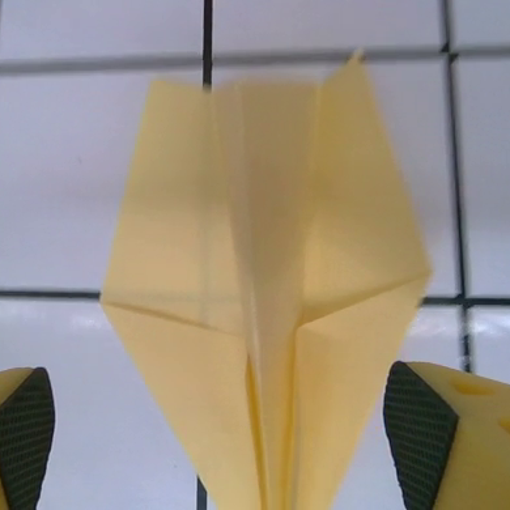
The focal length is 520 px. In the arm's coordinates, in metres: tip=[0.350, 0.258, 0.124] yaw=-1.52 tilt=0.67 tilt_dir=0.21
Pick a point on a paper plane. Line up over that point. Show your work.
Paper plane: pixel (262, 275)
Going straight down, the gripper lands at: (253, 344)
Error right in the picture ≈ 0.004 m
Error up in the picture ≈ 0.027 m
Picture right, in the arm's axes = (cos(yaw), sin(yaw)) = (cos(-1.52), sin(-1.52)) = (0.051, -0.999)
Picture up, in the arm's axes = (-sin(yaw), cos(yaw)) = (0.999, 0.051)
Move = error right × picture right + error up × picture up = 0.004 × (0.051, -0.999) + 0.027 × (0.999, 0.051) = (0.027, -0.003) m
New position = tip + move = (0.350, 0.258) + (0.027, -0.003) = (0.377, 0.255) m
Length of the move = √(0.027² + (-0.003)²) = 0.027 m
Lined up before the move (within 0.02 m)? 0.027 ≥ 0.02, so no
